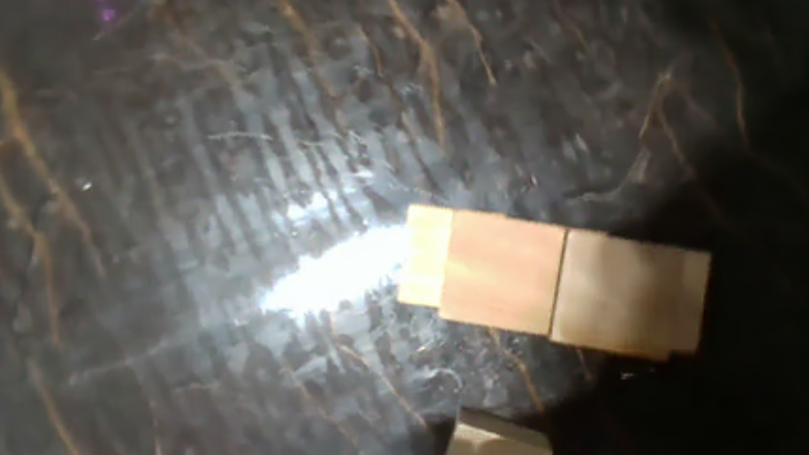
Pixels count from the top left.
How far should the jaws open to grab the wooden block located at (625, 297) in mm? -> 30 mm or so.
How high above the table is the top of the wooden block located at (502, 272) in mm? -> Its top is 58 mm up.
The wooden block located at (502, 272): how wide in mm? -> Maybe 30 mm.
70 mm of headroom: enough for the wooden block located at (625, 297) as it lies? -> Yep
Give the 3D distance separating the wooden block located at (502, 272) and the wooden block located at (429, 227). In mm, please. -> I get 38 mm.
